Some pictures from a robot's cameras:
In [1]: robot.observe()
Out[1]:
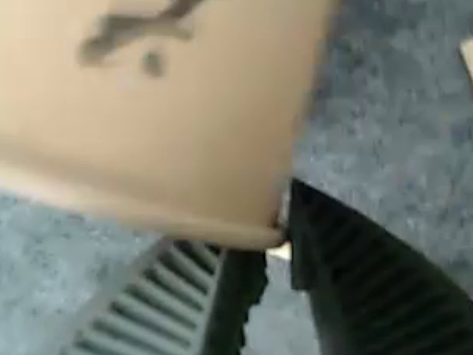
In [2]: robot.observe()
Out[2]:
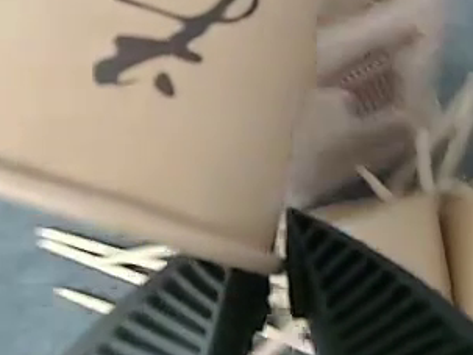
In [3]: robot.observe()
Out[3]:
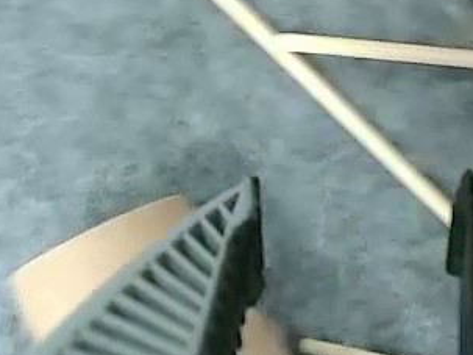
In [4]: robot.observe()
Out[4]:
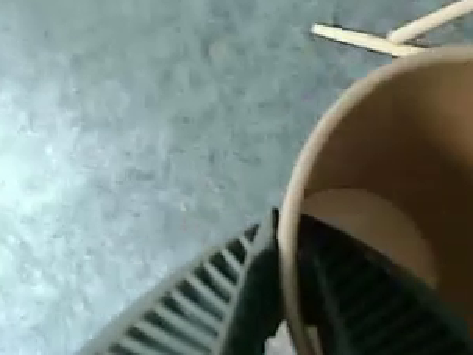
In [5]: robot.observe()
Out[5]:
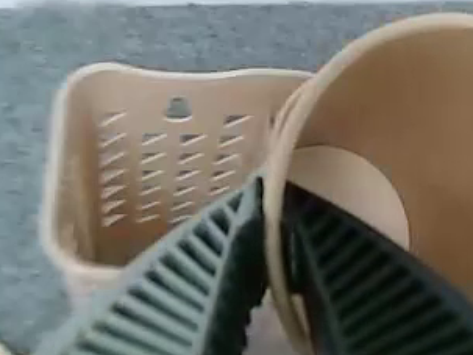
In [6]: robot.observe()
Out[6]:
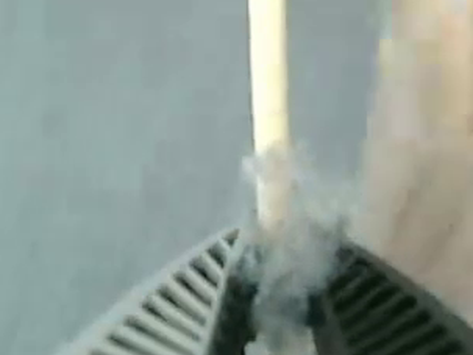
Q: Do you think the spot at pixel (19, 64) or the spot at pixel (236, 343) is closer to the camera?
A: the spot at pixel (236, 343)
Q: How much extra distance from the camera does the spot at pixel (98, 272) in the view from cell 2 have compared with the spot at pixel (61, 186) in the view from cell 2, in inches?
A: 10.8 inches
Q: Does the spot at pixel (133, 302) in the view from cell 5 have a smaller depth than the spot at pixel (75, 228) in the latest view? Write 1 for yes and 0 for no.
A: 1
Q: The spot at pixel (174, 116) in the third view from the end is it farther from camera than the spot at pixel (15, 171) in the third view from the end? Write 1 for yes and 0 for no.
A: 0
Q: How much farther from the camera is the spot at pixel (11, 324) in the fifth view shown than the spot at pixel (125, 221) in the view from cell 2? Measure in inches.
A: 11.5 inches
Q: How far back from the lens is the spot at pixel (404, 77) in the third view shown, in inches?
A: 8.5 inches
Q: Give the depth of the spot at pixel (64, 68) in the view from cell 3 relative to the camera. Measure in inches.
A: 9.1 inches
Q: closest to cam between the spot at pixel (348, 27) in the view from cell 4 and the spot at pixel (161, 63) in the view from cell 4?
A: the spot at pixel (348, 27) in the view from cell 4
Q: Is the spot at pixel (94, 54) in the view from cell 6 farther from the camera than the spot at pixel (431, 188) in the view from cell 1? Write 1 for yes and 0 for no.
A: 1
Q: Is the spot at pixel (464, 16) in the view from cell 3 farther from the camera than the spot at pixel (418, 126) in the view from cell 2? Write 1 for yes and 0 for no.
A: 0
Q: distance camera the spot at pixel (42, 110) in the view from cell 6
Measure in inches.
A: 12.5 inches
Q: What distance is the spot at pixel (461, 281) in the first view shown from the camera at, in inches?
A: 6.3 inches
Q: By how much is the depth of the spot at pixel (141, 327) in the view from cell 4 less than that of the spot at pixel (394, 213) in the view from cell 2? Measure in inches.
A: 6.6 inches
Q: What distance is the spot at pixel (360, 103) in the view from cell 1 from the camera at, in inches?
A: 5.9 inches
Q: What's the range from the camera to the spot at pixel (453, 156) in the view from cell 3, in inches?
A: 8.5 inches
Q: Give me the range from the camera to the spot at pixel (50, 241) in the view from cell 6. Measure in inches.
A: 11.7 inches
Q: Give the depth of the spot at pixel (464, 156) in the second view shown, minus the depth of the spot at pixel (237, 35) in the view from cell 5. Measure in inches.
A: -6.8 inches
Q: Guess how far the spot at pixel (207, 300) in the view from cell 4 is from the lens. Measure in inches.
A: 4.1 inches
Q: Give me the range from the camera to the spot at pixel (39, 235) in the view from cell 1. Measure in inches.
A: 6.6 inches
